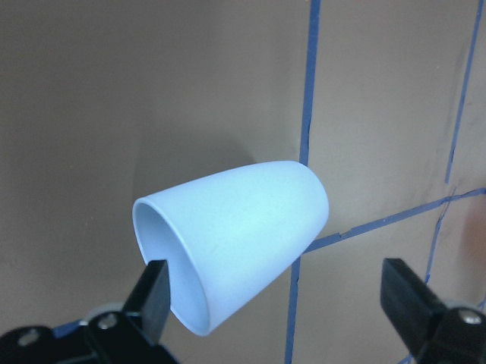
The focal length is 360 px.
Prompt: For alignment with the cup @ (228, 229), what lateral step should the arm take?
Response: left 2.2cm

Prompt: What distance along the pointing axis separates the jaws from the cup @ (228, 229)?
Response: about 1.5cm

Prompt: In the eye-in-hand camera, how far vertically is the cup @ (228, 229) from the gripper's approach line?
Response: up 1.2cm

